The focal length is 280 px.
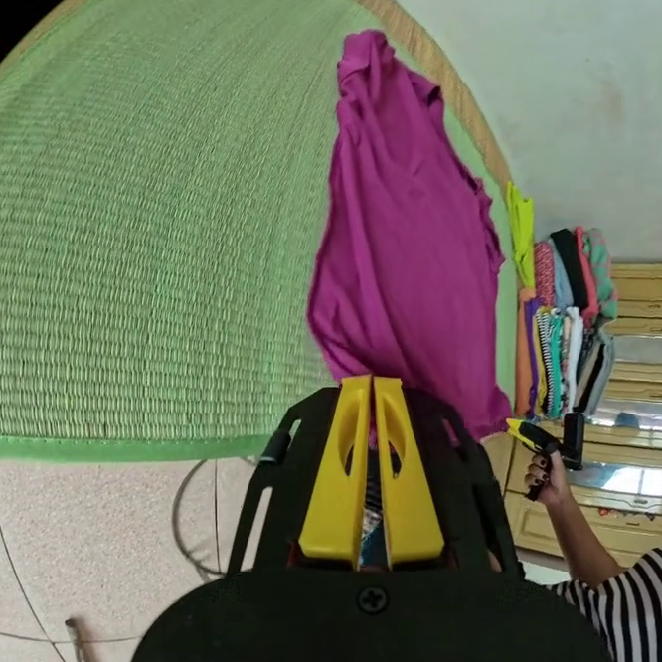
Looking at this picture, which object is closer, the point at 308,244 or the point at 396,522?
the point at 396,522

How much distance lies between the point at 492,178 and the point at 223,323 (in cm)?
86.6

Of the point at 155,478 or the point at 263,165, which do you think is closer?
the point at 263,165

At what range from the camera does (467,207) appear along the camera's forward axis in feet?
1.80

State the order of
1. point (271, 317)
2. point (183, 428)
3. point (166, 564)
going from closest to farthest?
point (183, 428), point (271, 317), point (166, 564)

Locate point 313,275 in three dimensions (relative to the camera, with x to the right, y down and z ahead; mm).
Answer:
(-17, -52, 265)

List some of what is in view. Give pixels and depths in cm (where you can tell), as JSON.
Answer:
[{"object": "purple short sleeve", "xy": [403, 243], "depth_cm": 37.6}, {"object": "green woven mat", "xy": [110, 231]}]

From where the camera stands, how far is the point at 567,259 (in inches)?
39.64

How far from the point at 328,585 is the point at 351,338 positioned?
0.825 ft

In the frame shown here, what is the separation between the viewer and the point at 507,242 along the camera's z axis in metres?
0.75

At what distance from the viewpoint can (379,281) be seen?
335 mm

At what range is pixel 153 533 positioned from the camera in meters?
0.58

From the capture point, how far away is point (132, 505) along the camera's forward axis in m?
0.57

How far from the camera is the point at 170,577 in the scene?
572mm

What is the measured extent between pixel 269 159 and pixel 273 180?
0.078ft

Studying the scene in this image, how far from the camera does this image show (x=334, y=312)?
10.89 inches

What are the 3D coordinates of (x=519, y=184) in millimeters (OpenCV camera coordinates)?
(745, -661, 945)

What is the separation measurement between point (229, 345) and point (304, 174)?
0.608ft
